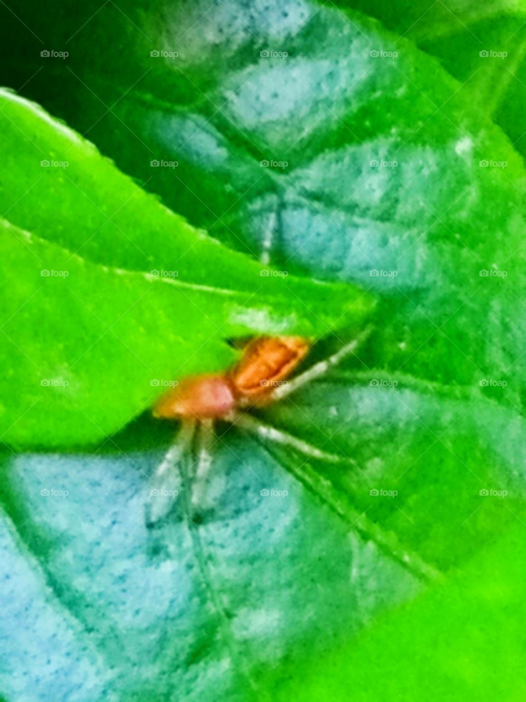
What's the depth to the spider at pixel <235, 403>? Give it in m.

0.03

